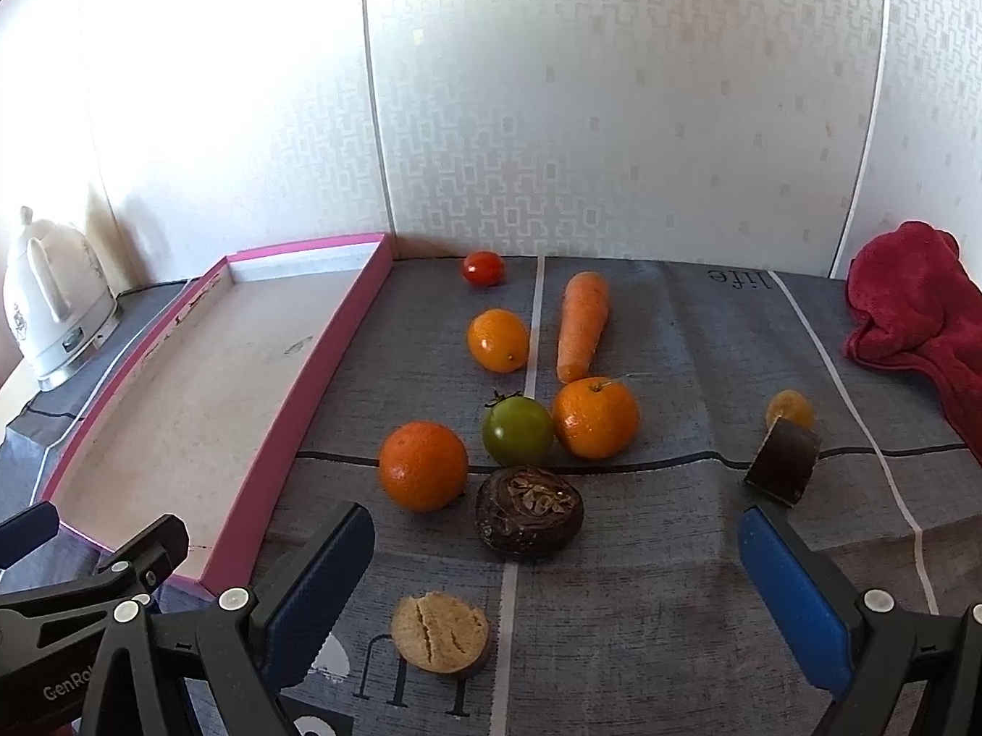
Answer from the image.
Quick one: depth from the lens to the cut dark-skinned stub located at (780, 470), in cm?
17.0 centimeters
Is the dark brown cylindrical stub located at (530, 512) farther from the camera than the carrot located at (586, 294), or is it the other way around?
the carrot
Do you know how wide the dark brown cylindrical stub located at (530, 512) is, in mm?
42 millimeters
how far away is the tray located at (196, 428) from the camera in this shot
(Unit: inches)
8.4 inches
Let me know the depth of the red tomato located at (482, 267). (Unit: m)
0.311 meters
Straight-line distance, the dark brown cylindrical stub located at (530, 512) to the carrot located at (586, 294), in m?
0.148 meters
